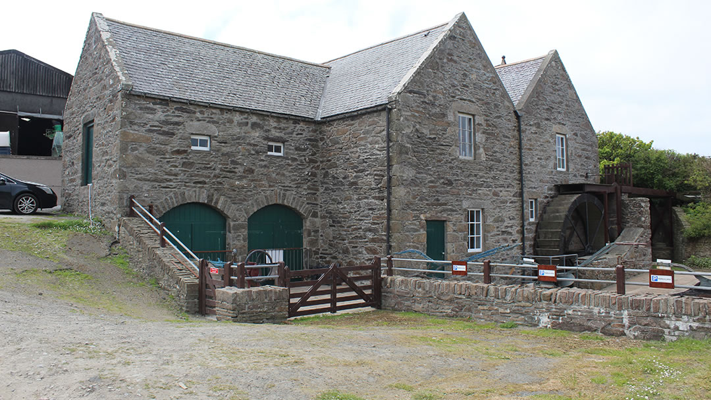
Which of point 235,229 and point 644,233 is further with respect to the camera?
point 644,233

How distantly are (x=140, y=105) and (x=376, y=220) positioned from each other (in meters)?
6.79

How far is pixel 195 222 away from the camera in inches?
594

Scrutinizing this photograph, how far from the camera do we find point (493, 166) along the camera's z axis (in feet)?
58.9

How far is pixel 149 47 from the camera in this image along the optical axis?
15.9m

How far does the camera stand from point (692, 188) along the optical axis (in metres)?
27.0

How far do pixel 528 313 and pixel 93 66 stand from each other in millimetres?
13531

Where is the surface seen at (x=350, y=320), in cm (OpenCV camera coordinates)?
(-10, 243, 1141)

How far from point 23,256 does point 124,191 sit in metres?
2.67

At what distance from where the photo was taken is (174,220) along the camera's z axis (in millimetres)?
14719

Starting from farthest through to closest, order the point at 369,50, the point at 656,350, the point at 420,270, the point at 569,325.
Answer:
the point at 369,50 > the point at 420,270 > the point at 569,325 > the point at 656,350

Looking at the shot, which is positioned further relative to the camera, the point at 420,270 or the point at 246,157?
the point at 246,157

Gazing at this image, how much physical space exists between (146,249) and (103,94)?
536 cm

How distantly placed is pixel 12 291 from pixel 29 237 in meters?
3.98

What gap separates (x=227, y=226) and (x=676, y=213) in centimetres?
2037

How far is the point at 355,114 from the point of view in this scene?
16141 mm

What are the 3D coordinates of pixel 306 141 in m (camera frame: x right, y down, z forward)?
(-1.50, -1.80, 17.19)

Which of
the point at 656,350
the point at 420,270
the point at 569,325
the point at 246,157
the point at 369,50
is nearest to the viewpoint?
the point at 656,350

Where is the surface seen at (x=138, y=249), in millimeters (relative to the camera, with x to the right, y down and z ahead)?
(-4935, 1116, 12828)

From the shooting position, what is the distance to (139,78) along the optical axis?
14.5 meters

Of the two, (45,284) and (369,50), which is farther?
(369,50)

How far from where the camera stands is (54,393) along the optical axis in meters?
4.88

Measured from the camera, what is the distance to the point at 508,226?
1833 cm
